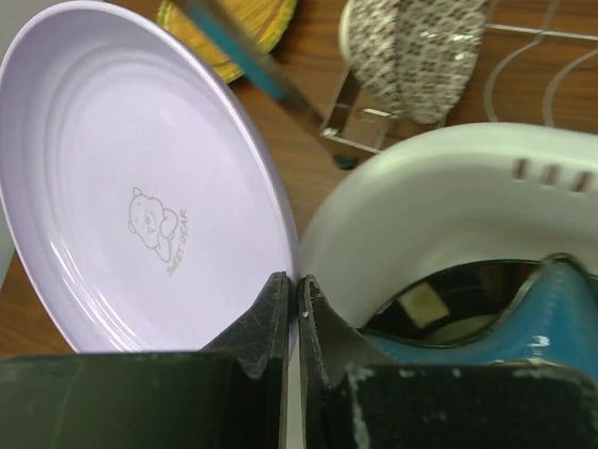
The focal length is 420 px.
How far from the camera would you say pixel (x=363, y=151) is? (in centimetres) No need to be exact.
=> Around 36 centimetres
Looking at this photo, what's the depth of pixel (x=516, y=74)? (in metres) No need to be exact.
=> Around 0.32 metres
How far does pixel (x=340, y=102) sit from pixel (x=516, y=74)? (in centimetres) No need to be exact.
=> Around 14 centimetres
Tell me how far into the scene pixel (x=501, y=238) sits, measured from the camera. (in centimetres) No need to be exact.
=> Around 25 centimetres
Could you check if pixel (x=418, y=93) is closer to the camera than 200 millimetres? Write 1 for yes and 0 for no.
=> 0
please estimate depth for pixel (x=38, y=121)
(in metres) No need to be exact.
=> Around 0.21 metres
